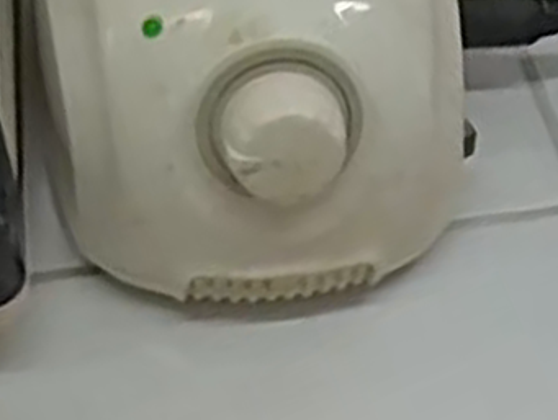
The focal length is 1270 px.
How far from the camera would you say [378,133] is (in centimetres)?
29.5

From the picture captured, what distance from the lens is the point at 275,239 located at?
0.989 feet

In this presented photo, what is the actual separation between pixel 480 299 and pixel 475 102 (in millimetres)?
61

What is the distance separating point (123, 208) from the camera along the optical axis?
0.983 ft

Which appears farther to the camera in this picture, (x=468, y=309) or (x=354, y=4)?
(x=468, y=309)

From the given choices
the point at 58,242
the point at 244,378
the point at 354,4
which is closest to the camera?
the point at 354,4

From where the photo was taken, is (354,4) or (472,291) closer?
(354,4)

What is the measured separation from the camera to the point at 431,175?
308 millimetres

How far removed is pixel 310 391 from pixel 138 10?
0.419ft

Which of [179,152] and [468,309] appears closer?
[179,152]

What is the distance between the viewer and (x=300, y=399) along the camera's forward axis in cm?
36.2

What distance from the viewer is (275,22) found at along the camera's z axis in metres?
0.283

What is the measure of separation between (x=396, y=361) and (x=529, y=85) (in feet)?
0.297

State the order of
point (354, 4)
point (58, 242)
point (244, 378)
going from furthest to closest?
point (244, 378), point (58, 242), point (354, 4)

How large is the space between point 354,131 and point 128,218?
0.057 meters

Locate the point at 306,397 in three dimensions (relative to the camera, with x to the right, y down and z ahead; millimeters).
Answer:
(8, 53, 362)

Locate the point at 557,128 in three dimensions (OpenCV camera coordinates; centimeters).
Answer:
(8.0, -2.3, 36.4)

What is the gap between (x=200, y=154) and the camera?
289 millimetres

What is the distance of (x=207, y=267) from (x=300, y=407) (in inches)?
2.98

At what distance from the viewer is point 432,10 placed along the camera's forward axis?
0.989 ft

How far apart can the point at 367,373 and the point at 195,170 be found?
0.324 feet

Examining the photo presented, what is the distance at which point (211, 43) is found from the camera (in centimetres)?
28.4

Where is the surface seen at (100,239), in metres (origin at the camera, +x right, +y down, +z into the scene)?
(-0.044, 0.007, 0.310)
